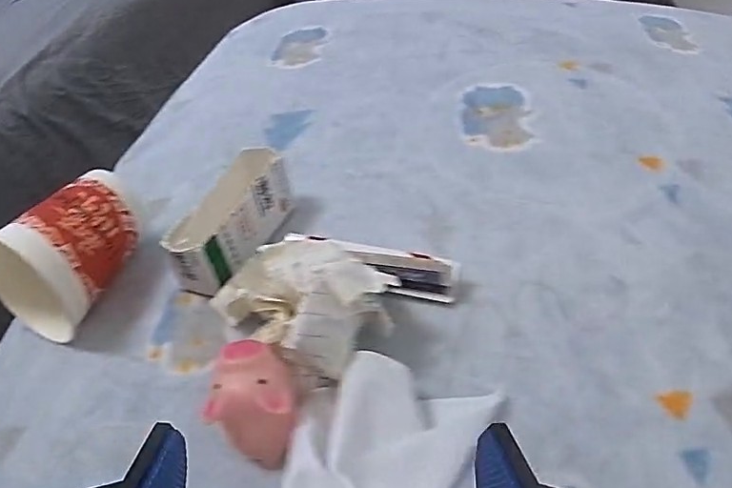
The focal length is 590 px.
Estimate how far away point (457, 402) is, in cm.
23.9
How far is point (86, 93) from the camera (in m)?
0.654
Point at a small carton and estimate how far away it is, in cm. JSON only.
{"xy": [232, 225], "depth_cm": 29.0}
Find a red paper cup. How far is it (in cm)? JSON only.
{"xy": [65, 249], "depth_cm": 27.2}
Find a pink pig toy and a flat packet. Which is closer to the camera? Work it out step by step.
Pink pig toy: at (255, 401), depth ≈ 21.2 cm
Flat packet: at (413, 268), depth ≈ 26.7 cm
Compare the depths: 21.2 < 26.7
Closer to the camera: pink pig toy
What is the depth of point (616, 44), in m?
0.427
